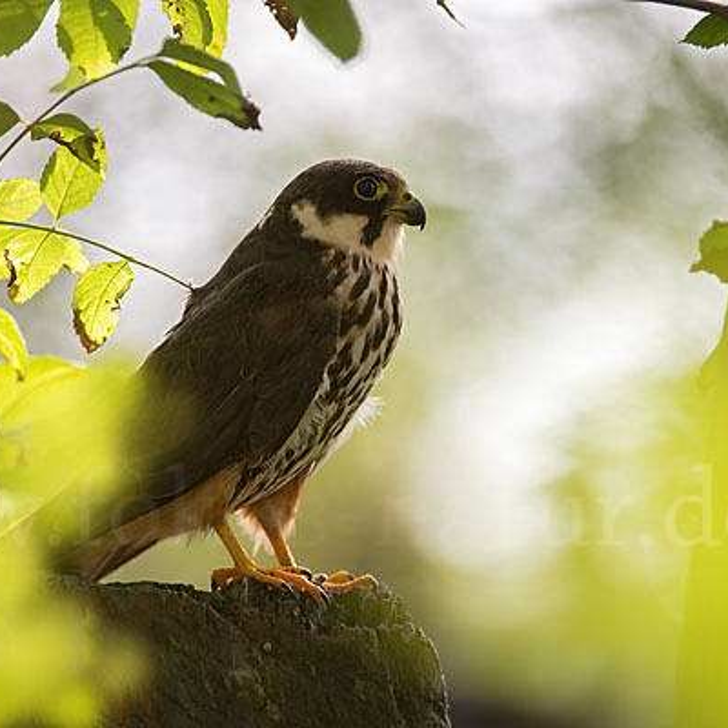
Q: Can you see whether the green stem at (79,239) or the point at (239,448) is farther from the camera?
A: That would be the point at (239,448).
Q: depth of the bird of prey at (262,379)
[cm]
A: The depth is 102.7 centimetres.
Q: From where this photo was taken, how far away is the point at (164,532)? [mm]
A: I'd say 1048 millimetres.
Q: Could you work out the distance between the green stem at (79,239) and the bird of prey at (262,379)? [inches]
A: Somewhere around 9.1 inches.
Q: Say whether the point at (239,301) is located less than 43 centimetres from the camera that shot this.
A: no
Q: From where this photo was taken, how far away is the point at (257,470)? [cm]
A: About 104.2 centimetres from the camera.
